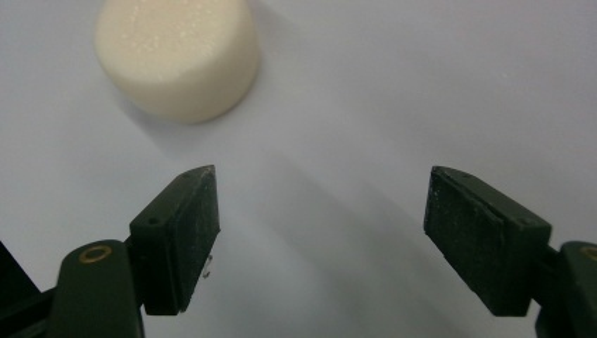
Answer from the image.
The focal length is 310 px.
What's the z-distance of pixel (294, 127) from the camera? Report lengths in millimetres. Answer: 138 mm
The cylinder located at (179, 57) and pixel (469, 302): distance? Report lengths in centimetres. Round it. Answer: 14 cm
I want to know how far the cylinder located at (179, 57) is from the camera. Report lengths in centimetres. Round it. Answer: 12 cm
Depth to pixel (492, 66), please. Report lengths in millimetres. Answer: 136 mm
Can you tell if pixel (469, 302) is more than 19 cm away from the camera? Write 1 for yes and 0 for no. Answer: 0
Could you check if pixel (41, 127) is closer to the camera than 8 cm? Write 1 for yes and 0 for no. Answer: 0
